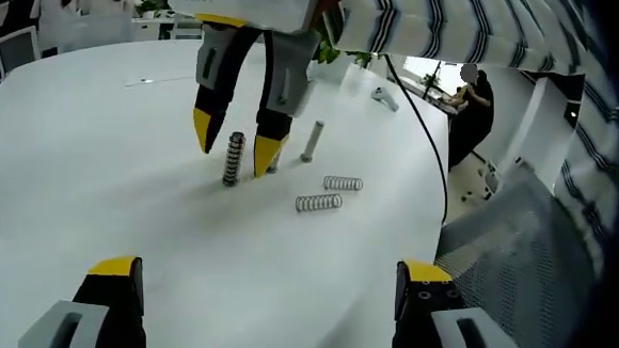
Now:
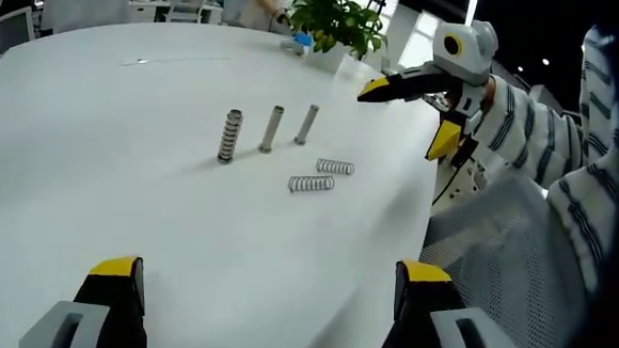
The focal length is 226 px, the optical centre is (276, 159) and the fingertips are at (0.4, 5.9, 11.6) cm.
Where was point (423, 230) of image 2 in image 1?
[435, 239]
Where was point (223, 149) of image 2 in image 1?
[227, 172]
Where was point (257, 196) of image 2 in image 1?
[263, 219]
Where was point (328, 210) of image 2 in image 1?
[335, 228]
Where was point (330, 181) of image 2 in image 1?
[337, 199]
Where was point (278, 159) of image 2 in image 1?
[283, 179]
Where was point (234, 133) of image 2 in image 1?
[237, 156]
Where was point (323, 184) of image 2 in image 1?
[331, 202]
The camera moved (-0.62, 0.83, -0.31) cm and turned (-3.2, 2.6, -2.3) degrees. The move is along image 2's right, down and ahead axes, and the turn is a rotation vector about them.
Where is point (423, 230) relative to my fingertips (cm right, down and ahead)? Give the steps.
Same point in image 1: (435, 239)
Lens distortion: too large to triangulate
Depth by eye ~ 25.1 cm
Right of the camera ~ 20.1 cm
Down from the camera ~ 9.7 cm
From the fingertips = (right, down, depth) - fingertips = (20.1, 9.7, 25.1) - (0.4, 5.9, 11.6) = (19.7, 3.8, 13.5) cm
Would closing now pinch that exact spot? no
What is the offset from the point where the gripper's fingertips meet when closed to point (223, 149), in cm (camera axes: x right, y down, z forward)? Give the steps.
Same point in image 1: (227, 172)
Lens distortion: small
With the camera's turn undone = (227, 172) rotated by (3.2, -2.6, 2.3) degrees = (216, 157)
Disparity in y = 157 - 149 = 8 px, too small to triangulate
Depth by eye ~ 22.4 cm
Right of the camera = (x - centre x) * depth / focal length = (223 - 276) * 22.4 / 226 = -5.3 cm
Down from the camera = (y - centre y) * depth / focal length = (149 - 159) * 22.4 / 226 = -1.0 cm
From the fingertips = (right, down, depth) - fingertips = (-5.3, -1.0, 22.4) - (0.4, 5.9, 11.6) = (-5.7, -6.9, 10.8) cm
Would closing now pinch that exact spot? no
